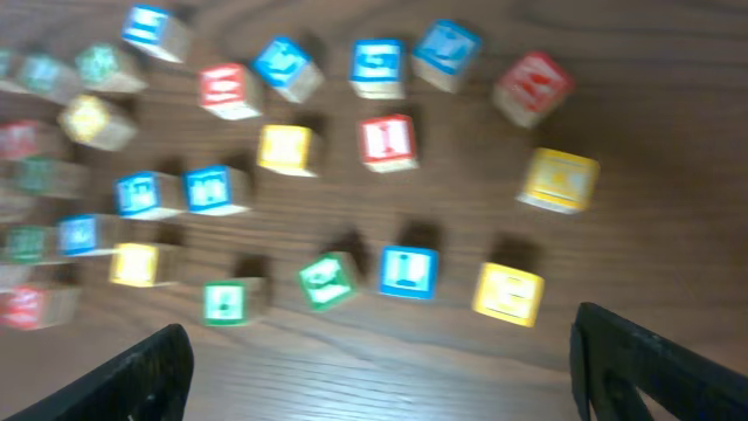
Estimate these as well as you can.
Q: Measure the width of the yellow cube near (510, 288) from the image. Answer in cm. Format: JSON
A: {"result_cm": 3.4}
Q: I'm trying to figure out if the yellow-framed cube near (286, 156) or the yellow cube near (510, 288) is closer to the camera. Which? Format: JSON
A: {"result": "yellow cube"}
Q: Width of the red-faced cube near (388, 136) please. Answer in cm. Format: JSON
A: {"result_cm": 3.4}
